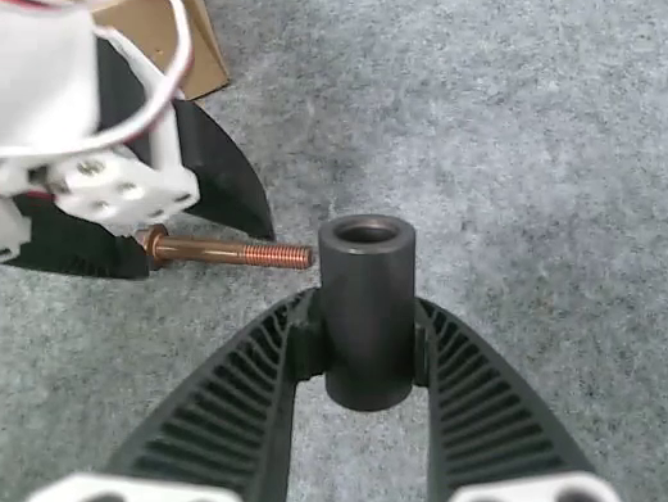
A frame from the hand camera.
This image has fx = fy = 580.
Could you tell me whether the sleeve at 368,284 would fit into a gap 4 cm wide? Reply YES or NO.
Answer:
YES
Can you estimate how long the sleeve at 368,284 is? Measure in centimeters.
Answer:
approximately 4.3 cm
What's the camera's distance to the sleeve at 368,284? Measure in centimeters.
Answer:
approximately 11.6 cm
